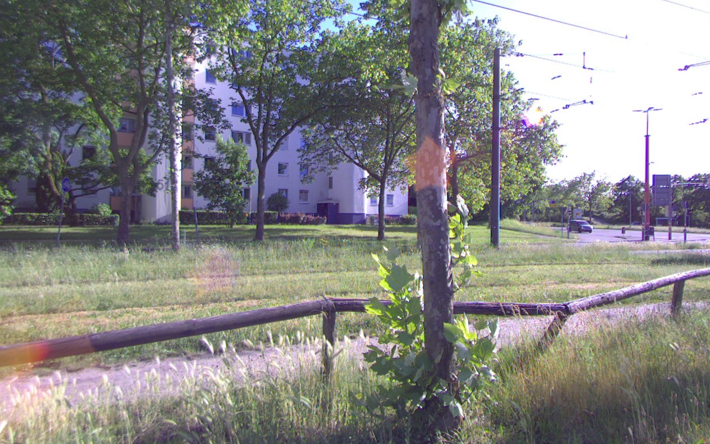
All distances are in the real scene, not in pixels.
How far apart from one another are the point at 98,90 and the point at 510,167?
28.2m

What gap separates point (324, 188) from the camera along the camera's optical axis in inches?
2082

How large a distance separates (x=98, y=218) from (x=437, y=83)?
124ft

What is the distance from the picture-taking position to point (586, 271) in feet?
39.0

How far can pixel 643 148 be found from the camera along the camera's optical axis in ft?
152

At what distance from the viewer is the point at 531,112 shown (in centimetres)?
3076

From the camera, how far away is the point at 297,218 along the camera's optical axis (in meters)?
45.1

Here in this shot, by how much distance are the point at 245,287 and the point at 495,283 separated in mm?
4892

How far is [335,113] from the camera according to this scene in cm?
2884

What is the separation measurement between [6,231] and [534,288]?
25.5m

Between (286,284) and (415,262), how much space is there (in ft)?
19.8

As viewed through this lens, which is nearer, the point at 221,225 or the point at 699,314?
the point at 699,314

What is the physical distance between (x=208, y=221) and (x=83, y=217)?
908cm

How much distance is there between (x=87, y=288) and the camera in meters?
7.27

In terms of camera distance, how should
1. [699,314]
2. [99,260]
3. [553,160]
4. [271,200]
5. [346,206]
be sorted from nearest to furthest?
[699,314] → [99,260] → [553,160] → [271,200] → [346,206]

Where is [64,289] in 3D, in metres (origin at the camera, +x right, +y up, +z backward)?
(-4.51, -1.01, -7.07)

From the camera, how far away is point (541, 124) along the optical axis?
30.3 metres

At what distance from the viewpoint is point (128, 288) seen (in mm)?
7414

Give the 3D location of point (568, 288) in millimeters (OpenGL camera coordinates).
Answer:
(3970, -1188, -8704)

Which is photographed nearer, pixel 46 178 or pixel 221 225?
pixel 46 178

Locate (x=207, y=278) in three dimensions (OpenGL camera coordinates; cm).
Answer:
(-305, -113, -945)

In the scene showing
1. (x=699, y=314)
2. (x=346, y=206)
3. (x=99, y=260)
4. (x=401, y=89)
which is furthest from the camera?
(x=346, y=206)

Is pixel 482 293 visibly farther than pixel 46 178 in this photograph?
No
